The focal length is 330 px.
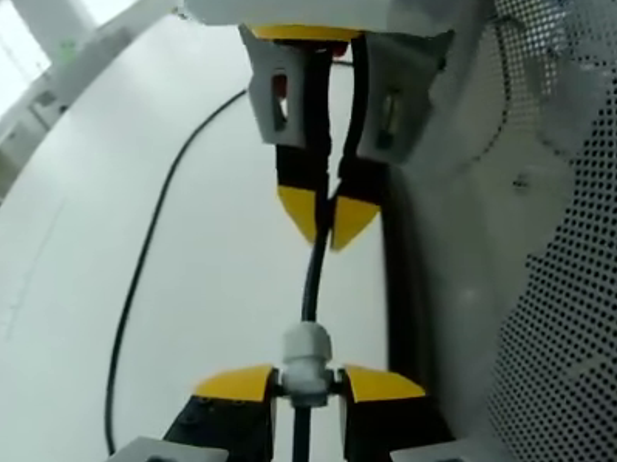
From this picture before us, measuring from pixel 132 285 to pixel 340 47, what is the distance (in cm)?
30.9

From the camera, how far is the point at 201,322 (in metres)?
0.261

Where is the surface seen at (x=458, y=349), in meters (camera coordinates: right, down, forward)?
(0.099, 0.079, 0.190)

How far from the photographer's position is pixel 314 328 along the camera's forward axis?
0.120 m

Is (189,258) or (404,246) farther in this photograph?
(189,258)

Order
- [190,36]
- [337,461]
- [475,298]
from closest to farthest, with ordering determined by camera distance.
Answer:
[337,461] < [475,298] < [190,36]

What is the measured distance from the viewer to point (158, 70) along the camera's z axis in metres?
0.757

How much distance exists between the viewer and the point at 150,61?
0.875 m

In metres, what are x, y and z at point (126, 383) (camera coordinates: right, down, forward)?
(-0.167, 0.142, 0.244)

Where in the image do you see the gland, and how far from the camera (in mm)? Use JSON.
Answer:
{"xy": [308, 360], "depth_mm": 112}

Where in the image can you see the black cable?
[311, 281]

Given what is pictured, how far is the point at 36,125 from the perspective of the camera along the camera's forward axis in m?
2.169

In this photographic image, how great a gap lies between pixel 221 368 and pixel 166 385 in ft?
0.189

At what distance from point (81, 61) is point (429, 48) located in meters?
1.697

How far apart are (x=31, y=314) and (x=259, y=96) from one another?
1.586 ft

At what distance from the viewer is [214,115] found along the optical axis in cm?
46.2

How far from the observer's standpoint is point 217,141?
415mm

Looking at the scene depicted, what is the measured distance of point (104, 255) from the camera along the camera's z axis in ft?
1.173
